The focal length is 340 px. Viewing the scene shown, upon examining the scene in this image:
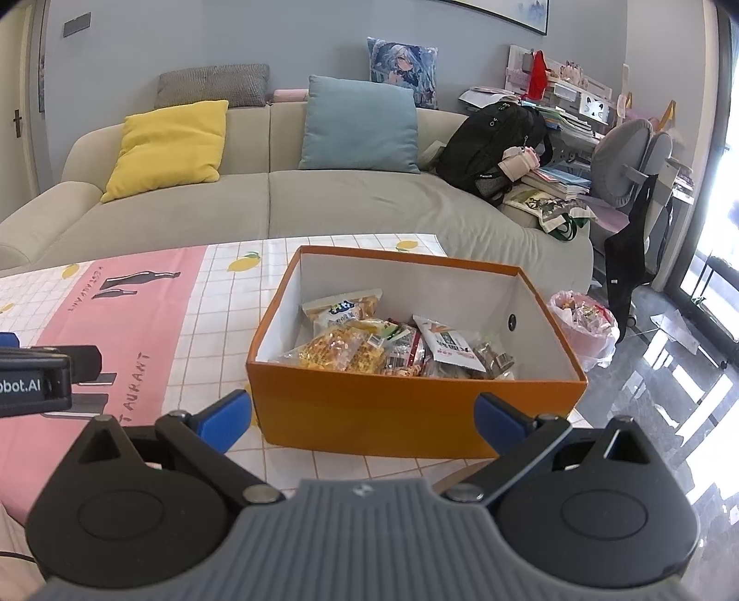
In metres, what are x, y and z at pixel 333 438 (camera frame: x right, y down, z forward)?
(-0.029, 0.118, 0.307)

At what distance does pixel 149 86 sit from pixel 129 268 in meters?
1.186

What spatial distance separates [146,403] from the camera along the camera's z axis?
0.341 metres

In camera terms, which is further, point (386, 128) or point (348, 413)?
point (386, 128)

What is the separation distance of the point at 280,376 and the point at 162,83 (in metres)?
1.551

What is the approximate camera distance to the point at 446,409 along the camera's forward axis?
10.96 inches

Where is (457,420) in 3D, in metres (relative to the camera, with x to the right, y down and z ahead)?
(0.082, 0.095, 0.286)

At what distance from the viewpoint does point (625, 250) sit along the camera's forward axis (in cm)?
99.6

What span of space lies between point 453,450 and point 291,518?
302 millimetres

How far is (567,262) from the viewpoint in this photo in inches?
37.98

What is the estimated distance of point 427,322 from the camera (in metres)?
0.454

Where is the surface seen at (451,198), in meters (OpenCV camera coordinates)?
(0.262, -0.338, 0.981)

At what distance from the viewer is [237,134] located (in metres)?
1.180

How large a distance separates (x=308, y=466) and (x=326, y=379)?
0.368 feet

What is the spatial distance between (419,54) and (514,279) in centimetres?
137.9

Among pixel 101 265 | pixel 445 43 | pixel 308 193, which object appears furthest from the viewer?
pixel 445 43

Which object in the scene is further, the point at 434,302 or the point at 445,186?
the point at 445,186

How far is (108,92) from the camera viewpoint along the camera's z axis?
1.042 m

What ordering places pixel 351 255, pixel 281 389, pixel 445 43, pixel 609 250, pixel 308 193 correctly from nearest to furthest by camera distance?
pixel 281 389, pixel 351 255, pixel 308 193, pixel 609 250, pixel 445 43

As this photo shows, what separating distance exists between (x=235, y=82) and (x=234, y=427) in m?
1.510

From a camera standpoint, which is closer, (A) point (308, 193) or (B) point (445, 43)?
(A) point (308, 193)

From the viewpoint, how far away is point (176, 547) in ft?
0.126

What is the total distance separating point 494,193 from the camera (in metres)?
1.087
